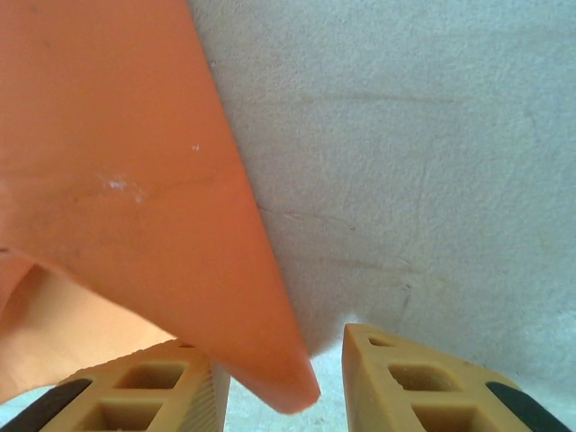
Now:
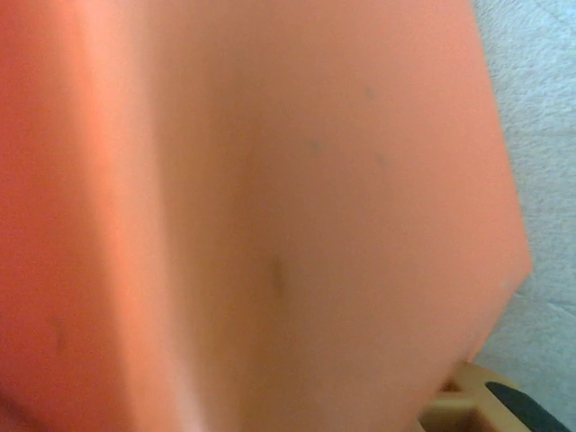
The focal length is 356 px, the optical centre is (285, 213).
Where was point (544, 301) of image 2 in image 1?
[282, 213]
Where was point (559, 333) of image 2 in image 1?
[291, 232]
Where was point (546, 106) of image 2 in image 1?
[268, 85]
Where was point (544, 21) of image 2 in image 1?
[260, 28]
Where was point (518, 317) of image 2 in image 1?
[271, 226]
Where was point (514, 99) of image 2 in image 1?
[251, 80]
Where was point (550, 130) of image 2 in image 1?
[271, 101]
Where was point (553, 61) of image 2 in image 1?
[268, 55]
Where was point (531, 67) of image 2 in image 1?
[257, 59]
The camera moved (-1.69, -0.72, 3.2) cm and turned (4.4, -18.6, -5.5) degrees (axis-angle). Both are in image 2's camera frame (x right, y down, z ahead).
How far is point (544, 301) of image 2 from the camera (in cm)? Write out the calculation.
Match in image 1: (282, 213)
Lens distortion: small
With the camera's turn undone = (282, 213) rotated by (-4.4, 18.6, 5.5) degrees = (400, 247)
Parallax in x = 400 - 544 = -144 px
Pixels from centre = 400 - 285 = 115 px
Depth = (focal length * move right - pixels from centre * move ahead) / parallax = (356 * (-1.69) - 115 * 3.2) / (-144) = (-601.64 - 368) / (-144) = -969.64 / (-144) = 6.7 cm
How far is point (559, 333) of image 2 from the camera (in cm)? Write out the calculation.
Match in image 1: (291, 232)
Lens distortion: small
With the camera's turn undone = (291, 232) rotated by (-4.4, 18.6, 5.5) degrees = (408, 268)
Parallax in x = 408 - 559 = -151 px
Pixels from centre = 408 - 285 = 123 px
Depth = (focal length * move right - pixels from centre * move ahead) / parallax = (356 * (-1.69) - 123 * 3.2) / (-151) = (-601.64 - 393.6) / (-151) = -995.24 / (-151) = 6.6 cm
